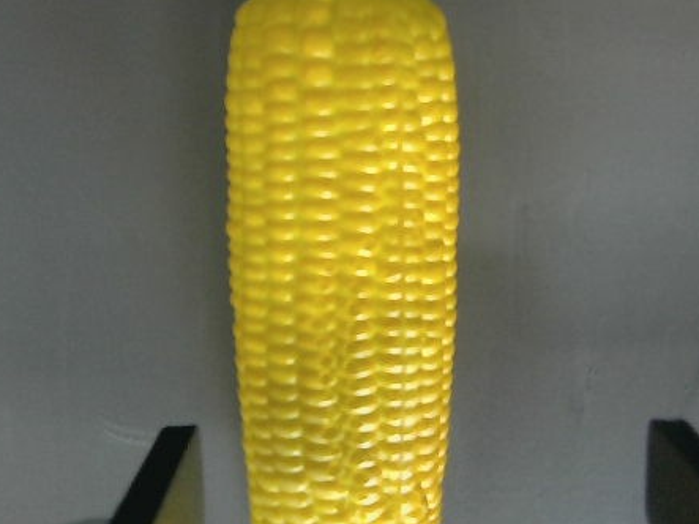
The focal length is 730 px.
The gripper must shift which way to line up with the corn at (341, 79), left or right? Left.
